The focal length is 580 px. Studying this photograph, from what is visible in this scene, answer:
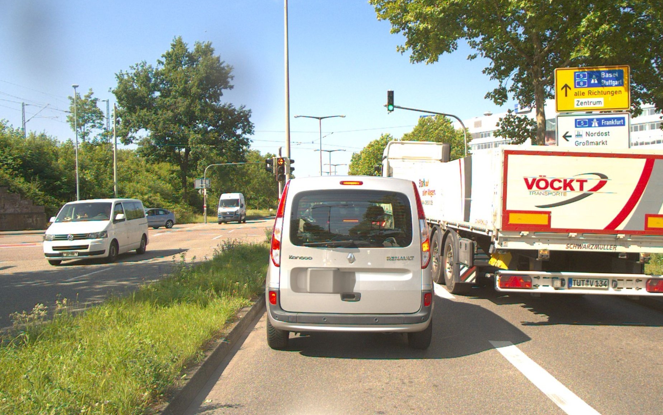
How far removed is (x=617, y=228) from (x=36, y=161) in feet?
149

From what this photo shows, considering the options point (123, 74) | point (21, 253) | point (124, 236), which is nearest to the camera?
point (124, 236)

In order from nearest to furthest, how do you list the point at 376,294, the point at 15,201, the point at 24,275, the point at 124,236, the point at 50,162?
the point at 376,294 < the point at 24,275 < the point at 124,236 < the point at 15,201 < the point at 50,162

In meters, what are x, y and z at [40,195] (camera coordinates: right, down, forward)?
(-21.23, -0.84, 42.53)

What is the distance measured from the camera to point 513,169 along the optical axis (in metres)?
7.04

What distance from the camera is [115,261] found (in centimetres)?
1786

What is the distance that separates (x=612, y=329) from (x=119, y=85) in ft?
235

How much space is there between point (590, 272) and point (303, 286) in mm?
5448

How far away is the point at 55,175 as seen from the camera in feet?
148

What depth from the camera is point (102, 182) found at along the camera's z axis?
53.7 meters

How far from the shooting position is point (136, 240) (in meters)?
19.5

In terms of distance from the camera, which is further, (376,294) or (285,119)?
(285,119)

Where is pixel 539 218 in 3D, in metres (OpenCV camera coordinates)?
(2.55, 0.13, 7.08)

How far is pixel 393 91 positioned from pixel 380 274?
62.9ft

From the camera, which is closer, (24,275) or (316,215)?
(316,215)

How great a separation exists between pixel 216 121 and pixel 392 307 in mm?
71343

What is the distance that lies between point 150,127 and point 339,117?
23.0 metres

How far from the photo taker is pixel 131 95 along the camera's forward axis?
69364 mm

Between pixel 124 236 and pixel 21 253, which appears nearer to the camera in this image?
pixel 124 236

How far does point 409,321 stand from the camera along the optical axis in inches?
223

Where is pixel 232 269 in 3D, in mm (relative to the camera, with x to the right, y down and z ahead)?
(-1795, 1065, 10525)

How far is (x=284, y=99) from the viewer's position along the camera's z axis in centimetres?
2420

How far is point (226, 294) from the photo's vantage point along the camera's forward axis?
8.16 m
